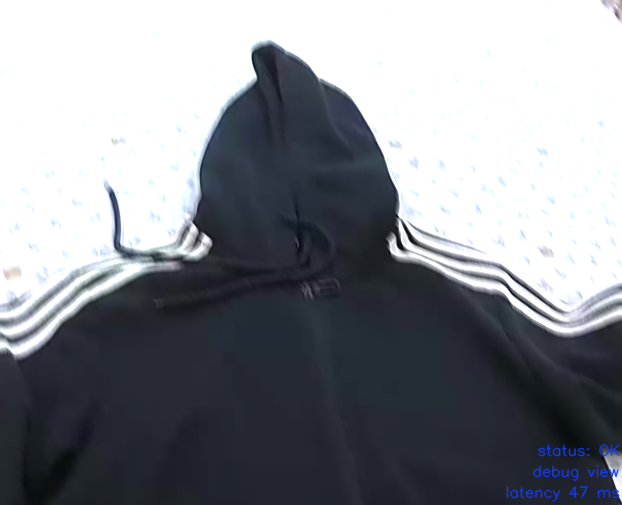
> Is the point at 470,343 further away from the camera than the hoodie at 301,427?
yes
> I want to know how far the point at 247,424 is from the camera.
approx. 47.8 cm
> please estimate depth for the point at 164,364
approx. 50.2 cm
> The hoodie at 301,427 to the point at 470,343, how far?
approx. 18.2 cm
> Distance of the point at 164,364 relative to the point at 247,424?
approx. 8.8 cm
